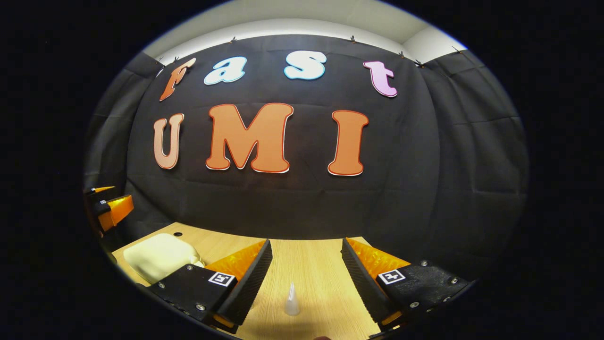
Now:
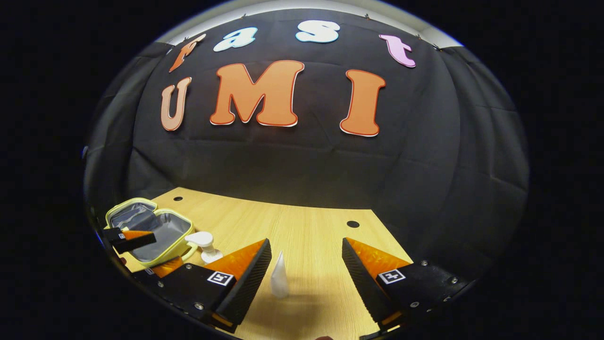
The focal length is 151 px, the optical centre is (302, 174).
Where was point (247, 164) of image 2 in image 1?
[243, 205]
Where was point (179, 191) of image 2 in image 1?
[177, 227]
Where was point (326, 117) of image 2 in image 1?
[315, 161]
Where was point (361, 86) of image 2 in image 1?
[346, 127]
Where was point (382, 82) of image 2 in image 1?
[365, 120]
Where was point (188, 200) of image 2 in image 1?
[188, 236]
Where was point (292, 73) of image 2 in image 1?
[283, 118]
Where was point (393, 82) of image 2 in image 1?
[375, 117]
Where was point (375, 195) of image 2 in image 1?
[364, 224]
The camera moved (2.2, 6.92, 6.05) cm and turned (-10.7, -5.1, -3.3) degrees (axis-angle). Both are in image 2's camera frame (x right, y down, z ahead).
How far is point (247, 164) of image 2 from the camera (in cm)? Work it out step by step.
In image 1: (243, 205)
Lens distortion: too large to triangulate
Depth by eye ≈ 59.3 cm
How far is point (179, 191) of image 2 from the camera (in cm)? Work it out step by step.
In image 1: (177, 227)
Lens distortion: too large to triangulate
Depth by eye ≈ 63.9 cm
